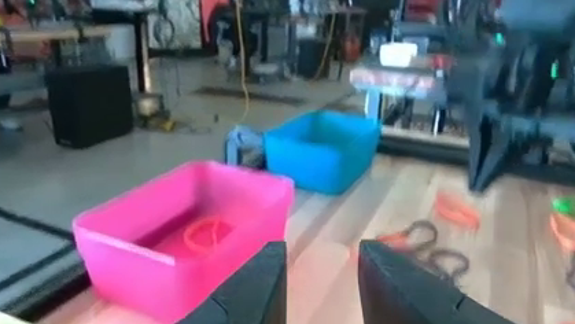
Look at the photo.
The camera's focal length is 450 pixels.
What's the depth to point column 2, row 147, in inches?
approximately 129.5 in
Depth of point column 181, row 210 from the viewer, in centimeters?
approximately 48.4 cm
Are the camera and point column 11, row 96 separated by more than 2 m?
yes
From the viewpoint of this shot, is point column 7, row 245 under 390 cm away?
yes
